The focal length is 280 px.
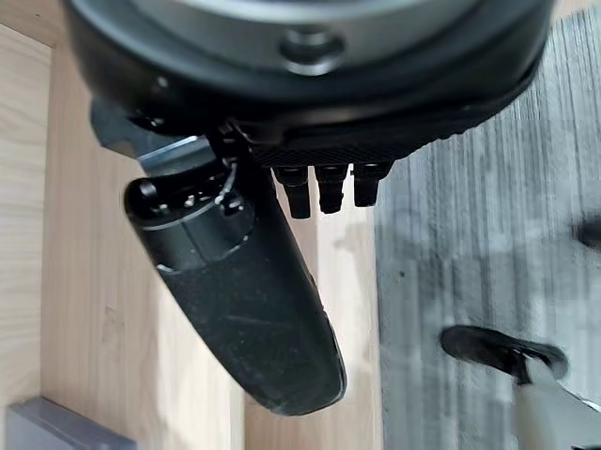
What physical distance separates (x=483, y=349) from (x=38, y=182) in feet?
2.376

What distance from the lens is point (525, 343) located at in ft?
1.708

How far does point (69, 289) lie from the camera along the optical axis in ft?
1.018

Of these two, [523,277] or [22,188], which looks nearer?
[22,188]

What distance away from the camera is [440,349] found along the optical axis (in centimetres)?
59.0

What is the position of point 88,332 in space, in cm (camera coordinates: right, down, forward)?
(-21.9, 10.0, 29.4)

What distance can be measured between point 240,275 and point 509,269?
0.635m

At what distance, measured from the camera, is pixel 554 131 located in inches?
21.03

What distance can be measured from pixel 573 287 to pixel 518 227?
0.447 feet

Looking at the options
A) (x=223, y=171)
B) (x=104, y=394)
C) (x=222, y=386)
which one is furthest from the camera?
(x=104, y=394)

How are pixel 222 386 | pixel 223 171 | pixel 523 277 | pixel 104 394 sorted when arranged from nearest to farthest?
pixel 223 171, pixel 222 386, pixel 104 394, pixel 523 277

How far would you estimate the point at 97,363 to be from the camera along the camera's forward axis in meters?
0.288

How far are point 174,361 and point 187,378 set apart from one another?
0.73 inches

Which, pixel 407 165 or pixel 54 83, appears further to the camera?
pixel 407 165

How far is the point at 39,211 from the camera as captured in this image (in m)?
0.335

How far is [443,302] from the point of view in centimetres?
59.1

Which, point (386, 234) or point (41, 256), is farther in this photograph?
point (386, 234)

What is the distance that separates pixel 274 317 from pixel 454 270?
0.598 metres

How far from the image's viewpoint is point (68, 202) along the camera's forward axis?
31.5 centimetres

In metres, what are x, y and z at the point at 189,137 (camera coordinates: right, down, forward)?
(-0.025, -0.022, 0.065)

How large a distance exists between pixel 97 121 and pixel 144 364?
25.6 cm

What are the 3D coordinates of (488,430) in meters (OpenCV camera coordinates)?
(0.362, 0.376, 0.546)

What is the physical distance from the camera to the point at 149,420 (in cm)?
25.0
